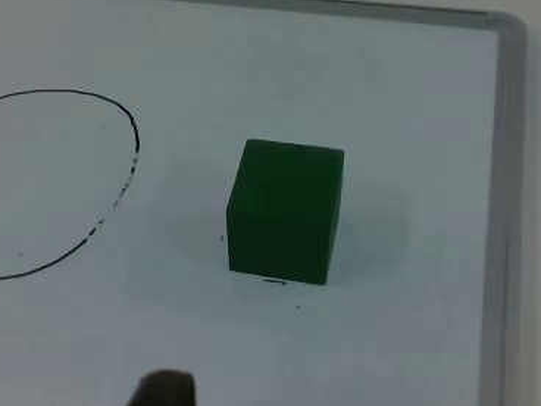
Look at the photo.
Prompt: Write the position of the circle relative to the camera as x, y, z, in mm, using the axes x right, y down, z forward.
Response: -114, -12, 506

